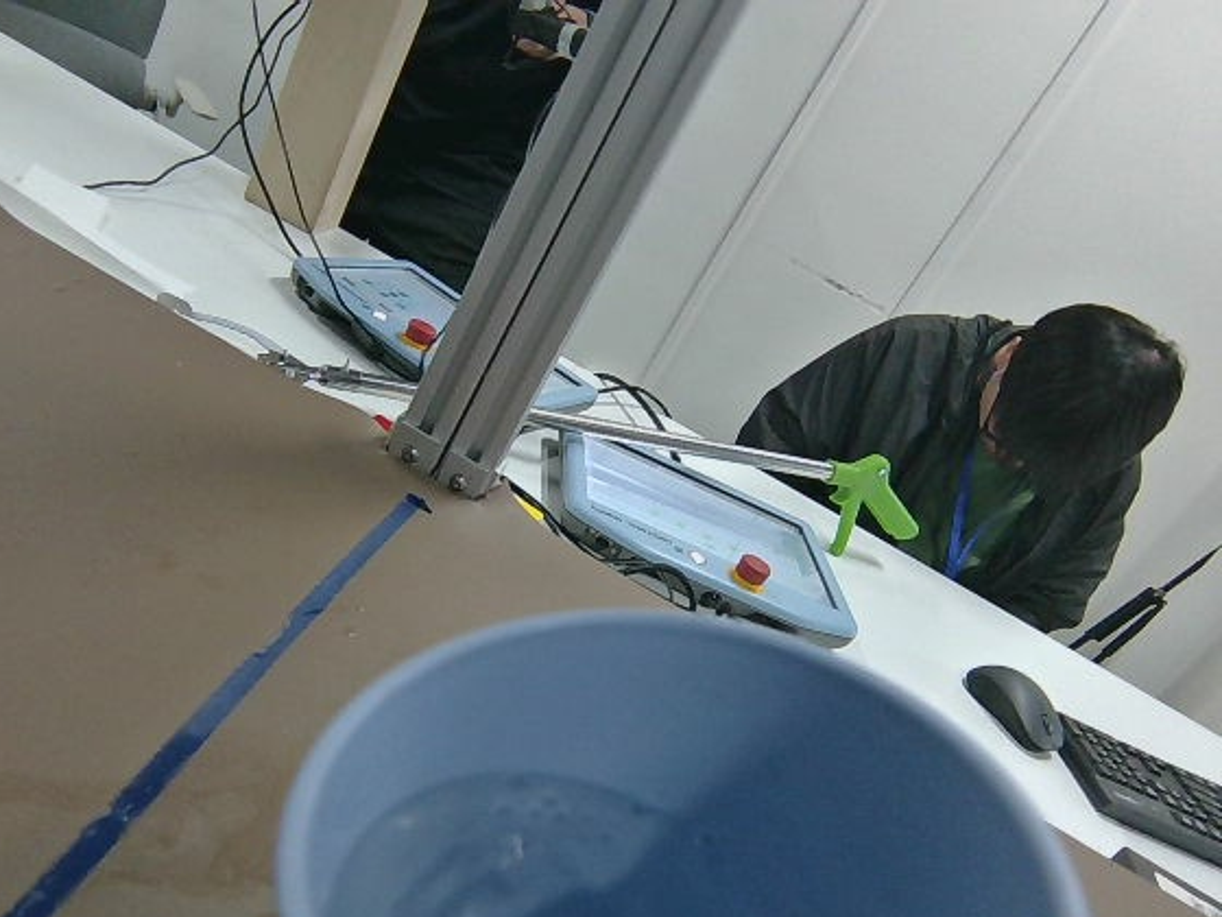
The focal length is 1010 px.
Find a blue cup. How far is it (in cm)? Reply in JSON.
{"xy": [516, 817], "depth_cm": 20.5}
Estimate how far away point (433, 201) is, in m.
1.51
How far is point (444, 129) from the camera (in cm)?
150.4
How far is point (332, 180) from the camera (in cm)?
118.8
